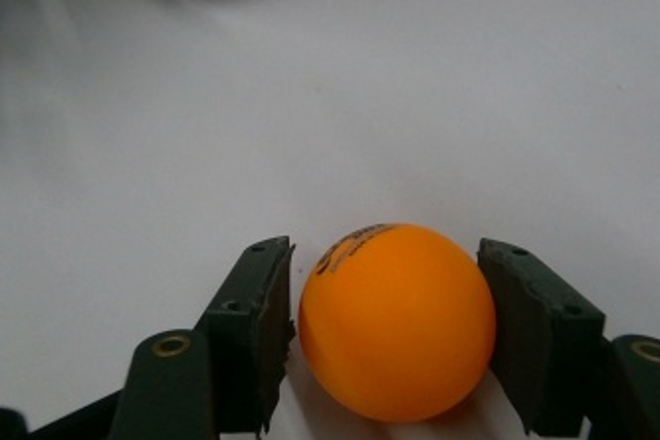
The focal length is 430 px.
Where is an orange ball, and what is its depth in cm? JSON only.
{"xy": [397, 320], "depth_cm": 6.3}
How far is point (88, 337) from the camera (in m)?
0.113
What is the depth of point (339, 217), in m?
0.127
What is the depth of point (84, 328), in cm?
11.5
